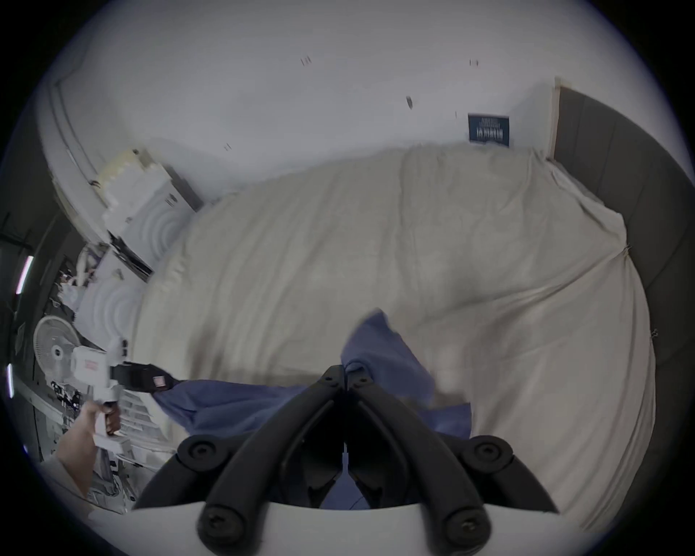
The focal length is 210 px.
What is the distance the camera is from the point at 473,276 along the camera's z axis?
296 millimetres

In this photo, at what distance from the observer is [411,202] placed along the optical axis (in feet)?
1.47

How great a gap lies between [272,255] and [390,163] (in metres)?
0.47

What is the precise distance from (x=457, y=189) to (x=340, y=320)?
0.41 metres

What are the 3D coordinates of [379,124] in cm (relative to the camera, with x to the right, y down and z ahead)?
(12.9, -61.6, 66.9)

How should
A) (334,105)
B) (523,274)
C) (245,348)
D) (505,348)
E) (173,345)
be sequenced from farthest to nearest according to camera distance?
(334,105) → (173,345) → (245,348) → (523,274) → (505,348)

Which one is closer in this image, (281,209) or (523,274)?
(523,274)

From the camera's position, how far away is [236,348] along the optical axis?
38.1 cm

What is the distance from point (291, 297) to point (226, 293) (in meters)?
0.23

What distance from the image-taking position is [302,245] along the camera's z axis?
1.605 ft

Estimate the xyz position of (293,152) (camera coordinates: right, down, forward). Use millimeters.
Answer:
(-263, -609, 854)

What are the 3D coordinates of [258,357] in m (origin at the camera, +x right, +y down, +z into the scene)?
(-0.173, 0.152, 0.355)

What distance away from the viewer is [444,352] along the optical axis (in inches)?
9.99

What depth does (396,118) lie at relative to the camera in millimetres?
633

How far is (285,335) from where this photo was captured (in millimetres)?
362

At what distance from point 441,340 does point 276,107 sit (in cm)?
102.8

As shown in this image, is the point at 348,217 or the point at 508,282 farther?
the point at 348,217

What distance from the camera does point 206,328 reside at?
0.45 meters

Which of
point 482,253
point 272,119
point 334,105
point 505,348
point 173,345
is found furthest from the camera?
point 272,119

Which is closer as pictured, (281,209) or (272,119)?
(281,209)

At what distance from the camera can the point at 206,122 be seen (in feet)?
2.36

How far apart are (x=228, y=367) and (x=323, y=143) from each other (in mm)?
913

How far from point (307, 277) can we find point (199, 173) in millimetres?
1323
